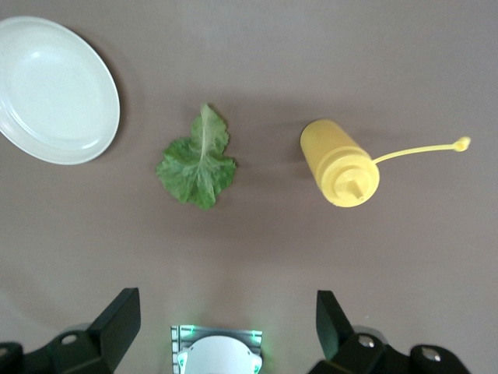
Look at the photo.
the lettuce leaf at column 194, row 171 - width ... 11.0 cm
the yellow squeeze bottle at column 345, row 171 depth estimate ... 30.6 cm
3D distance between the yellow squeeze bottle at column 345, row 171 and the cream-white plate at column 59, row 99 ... 42.0 cm
